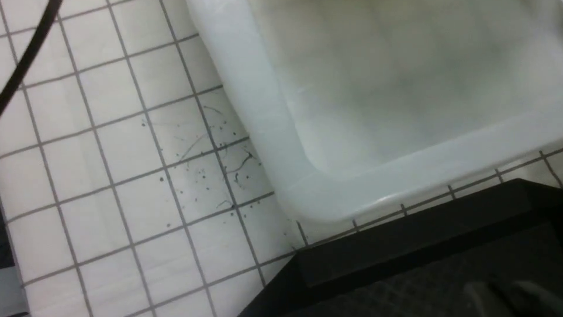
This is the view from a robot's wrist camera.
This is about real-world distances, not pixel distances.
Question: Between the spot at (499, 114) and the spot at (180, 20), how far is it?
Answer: 26.7 cm.

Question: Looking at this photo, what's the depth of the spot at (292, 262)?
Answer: 36.0 cm.

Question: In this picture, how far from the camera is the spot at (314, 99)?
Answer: 42.2 cm.

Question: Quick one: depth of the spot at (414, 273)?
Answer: 38.4 cm.

